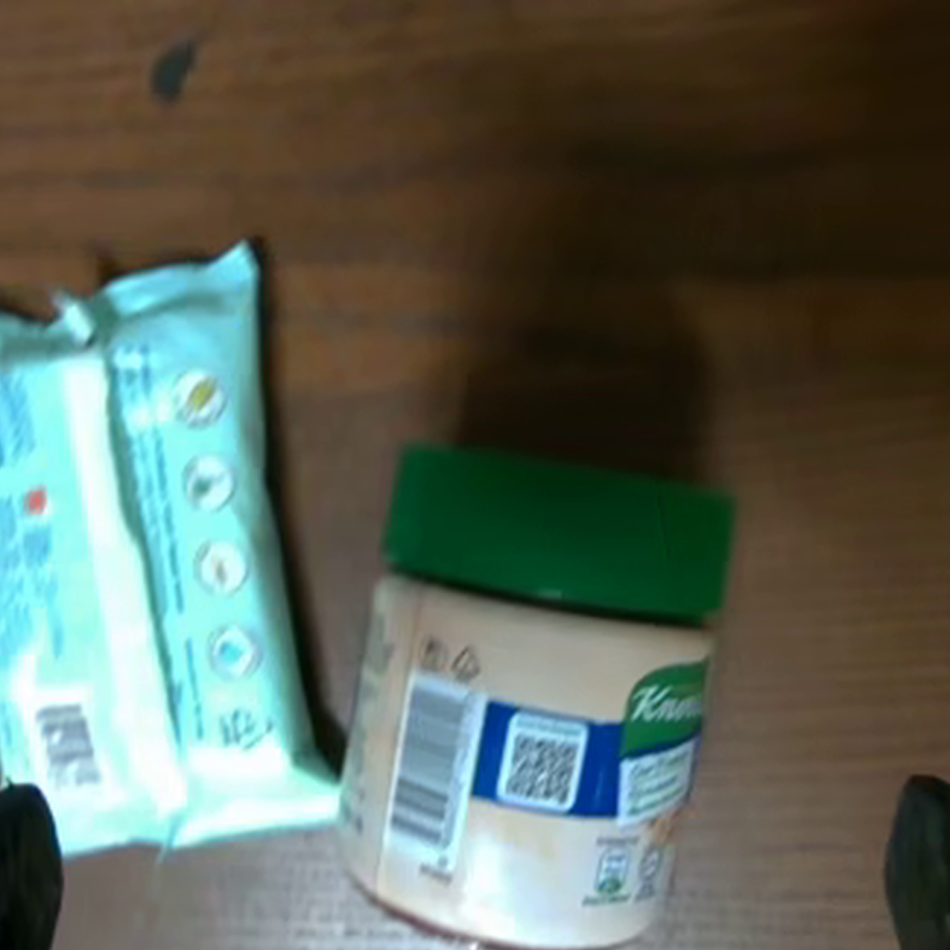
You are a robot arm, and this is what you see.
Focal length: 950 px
**Question:** Someone behind the camera is looking at the teal packet at pixel (100,425). Which way should they turn their head to see the jar, left or right?
**Answer:** Right.

**Question:** If you swept your gaze across the photo from one side edge to the other, which edge, left or right, should you start from to reach the teal packet at pixel (100,425) as early as possible?
**Answer:** Left.

